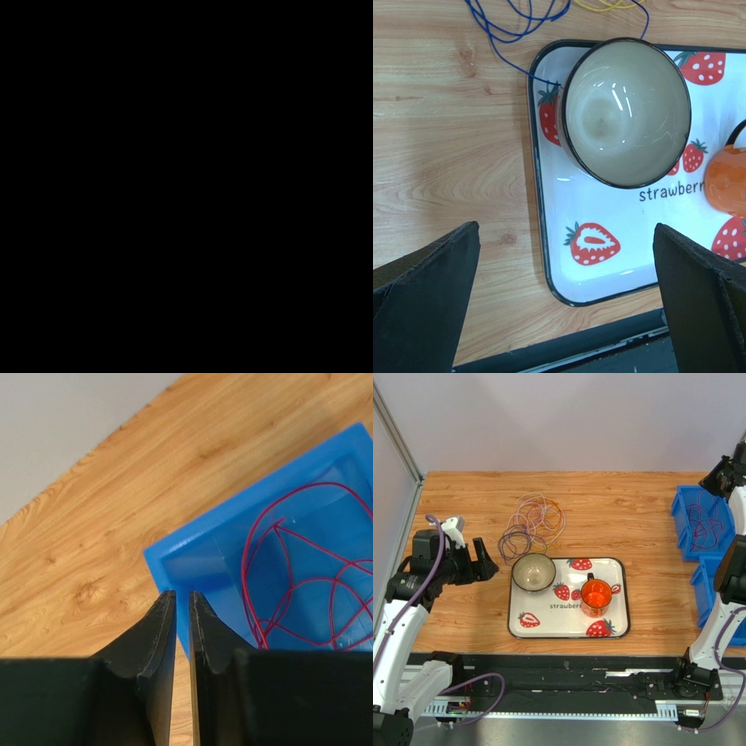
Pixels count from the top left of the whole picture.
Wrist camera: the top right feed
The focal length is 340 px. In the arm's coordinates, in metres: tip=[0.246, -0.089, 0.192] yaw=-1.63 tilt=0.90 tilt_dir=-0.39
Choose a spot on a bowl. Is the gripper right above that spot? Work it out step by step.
Bowl: at (624, 109)
Spot straight below the gripper: (493, 201)
Error right in the picture ≈ 0.128 m
Error up in the picture ≈ 0.094 m
Picture right, in the arm's axes = (cos(yaw), sin(yaw)) = (cos(-1.63), sin(-1.63)) = (-0.059, -0.998)
Picture up, in the arm's axes = (-sin(yaw), cos(yaw)) = (0.998, -0.059)
Move = error right · picture right + error up · picture up = 0.128 · (-0.059, -0.998) + 0.094 · (0.998, -0.059) = (0.086, -0.133) m
Target = tip + move = (0.246, -0.089) + (0.086, -0.133) = (0.332, -0.222) m
Length of the move = √(0.086² + (-0.133)²) = 0.158 m
Lined up (within 0.02 m)? 0.158 ≥ 0.02, so no
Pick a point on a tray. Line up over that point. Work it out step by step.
Tray: at (621, 260)
Spot straight below the gripper: (493, 201)
Error right in the picture ≈ 0.143 m
Error up in the picture ≈ -0.070 m
Picture right, in the arm's axes = (cos(yaw), sin(yaw)) = (cos(-1.63), sin(-1.63)) = (-0.059, -0.998)
Picture up, in the arm's axes = (-sin(yaw), cos(yaw)) = (0.998, -0.059)
Move = error right · picture right + error up · picture up = 0.143 · (-0.059, -0.998) + (-0.070) · (0.998, -0.059) = (-0.078, -0.139) m
Target = tip + move = (0.246, -0.089) + (-0.078, -0.139) = (0.168, -0.228) m
Length of the move = √((-0.078)² + (-0.139)²) = 0.159 m
Lined up to begin with (within 0.02 m)? 0.159 ≥ 0.02, so no
